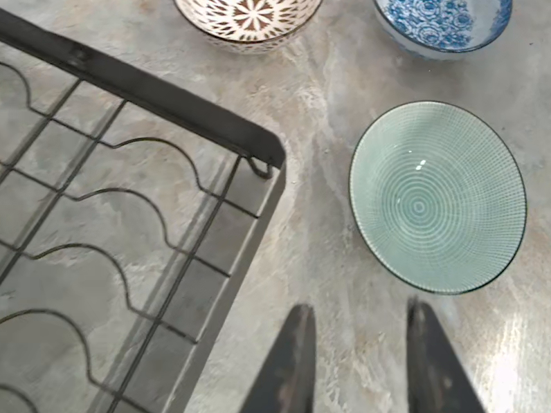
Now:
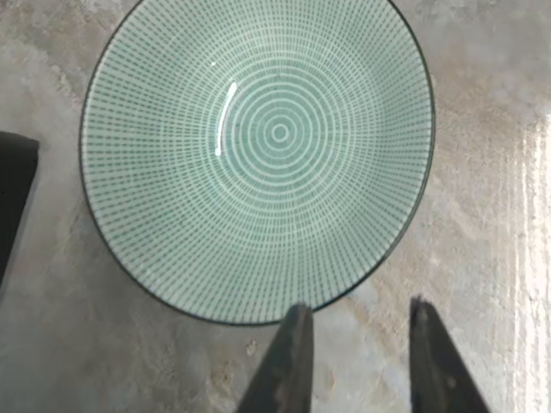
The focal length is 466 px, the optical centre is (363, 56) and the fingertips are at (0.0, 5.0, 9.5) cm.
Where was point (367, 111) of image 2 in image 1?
[474, 207]
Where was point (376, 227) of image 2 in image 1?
[479, 270]
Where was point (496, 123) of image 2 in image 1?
[538, 237]
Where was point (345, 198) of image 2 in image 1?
[458, 252]
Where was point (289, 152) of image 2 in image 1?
[423, 220]
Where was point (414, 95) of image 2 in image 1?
[513, 204]
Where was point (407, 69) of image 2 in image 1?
[509, 189]
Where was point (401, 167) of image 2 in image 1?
[499, 242]
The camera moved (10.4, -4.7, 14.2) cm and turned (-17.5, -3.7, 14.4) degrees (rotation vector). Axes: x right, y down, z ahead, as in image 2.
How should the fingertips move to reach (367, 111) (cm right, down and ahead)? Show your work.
Match in image 1: (474, 207)
Lens distortion: small
With the camera's turn undone = (474, 207) rotated by (17.5, 3.7, -14.4) degrees = (517, 28)
Shift in x = 517 − 367 = 150 px
Pixels from centre = 517 − 363 = 154 px
Depth = (focal length × move right − pixels from centre × move ahead) ÷ shift = (466 × 10.4 − 154 × 14.2) ÷ 150 = (4846.4 − 2186.8) ÷ 150 = 2659.6 ÷ 150 = 17.7 cm
Right of the camera = (x − centre x) × depth ÷ focal length = (367 − 363) × 17.7 ÷ 466 = 0.2 cm
Down from the camera = (y − centre y) × depth ÷ focal length = (111 − 56) × 17.7 ÷ 466 = 2.1 cm
From the fingertips = (right, down, depth) − fingertips = (0.2, 2.1, 17.7) − (0.0, 5.0, 9.5) = (0.2, -2.9, 8.2) cm
If I closed now, would that point be between the fingertips? no
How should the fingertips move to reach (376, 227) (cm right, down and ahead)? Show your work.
Match in image 1: (479, 270)
Lens distortion: small
With the camera's turn undone = (479, 270) rotated by (17.5, 3.7, -14.4) degrees = (531, 82)
Shift in x = 531 − 376 = 155 px
Pixels from centre = 531 − 363 = 168 px
Depth = (focal length × move right − pixels from centre × move ahead) ÷ shift = (466 × 10.4 − 168 × 14.2) ÷ 155 = (4846.4 − 2385.6) ÷ 155 = 2460.8 ÷ 155 = 15.9 cm
Right of the camera ≈ 0.5 cm
Down from the camera ≈ 5.4 cm
From the fingertips = (right, down, depth) − fingertips = (0.5, 5.4, 15.9) − (0.0, 5.0, 9.5) = (0.5, 0.4, 6.4) cm
If I closed now, would that point be between the fingertips? no
